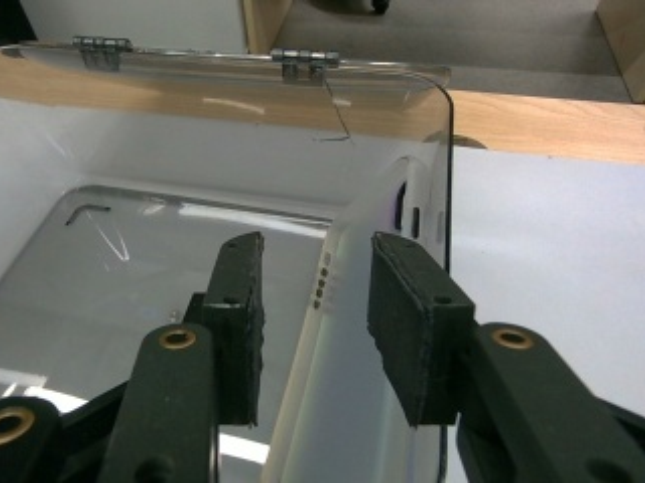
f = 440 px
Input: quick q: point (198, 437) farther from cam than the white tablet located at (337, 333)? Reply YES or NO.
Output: NO
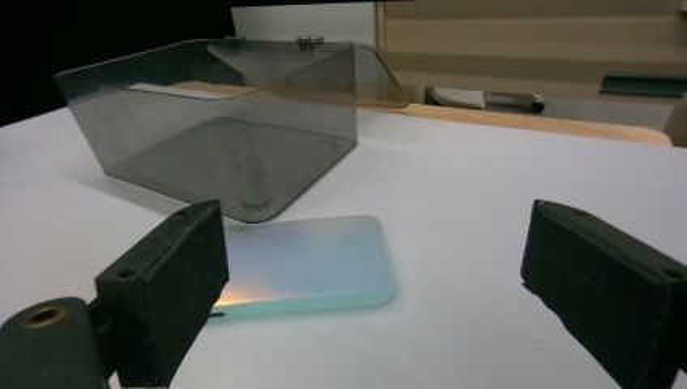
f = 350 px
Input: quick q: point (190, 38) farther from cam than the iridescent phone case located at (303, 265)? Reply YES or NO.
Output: YES
